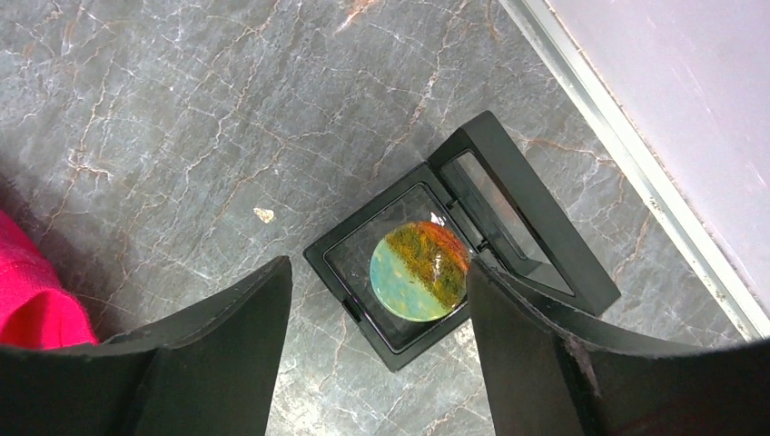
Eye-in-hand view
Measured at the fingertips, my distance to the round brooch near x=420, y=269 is 2.8 cm.
